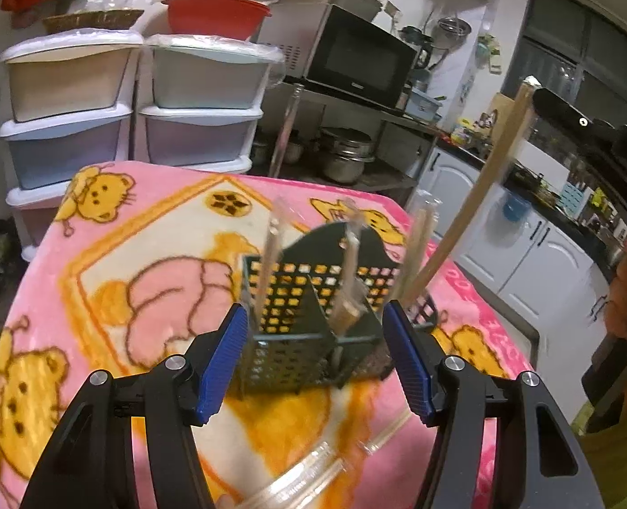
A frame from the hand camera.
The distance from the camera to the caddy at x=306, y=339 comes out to 19.3 centimetres.
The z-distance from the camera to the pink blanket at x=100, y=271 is 27.9 centimetres.
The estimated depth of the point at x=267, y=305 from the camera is 26.2 centimetres.
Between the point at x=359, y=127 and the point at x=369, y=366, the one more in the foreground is the point at x=369, y=366.
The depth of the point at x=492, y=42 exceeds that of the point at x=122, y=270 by 95.1 centimetres.
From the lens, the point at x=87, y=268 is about 27.2 centimetres away.
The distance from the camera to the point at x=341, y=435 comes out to 23.2 centimetres.
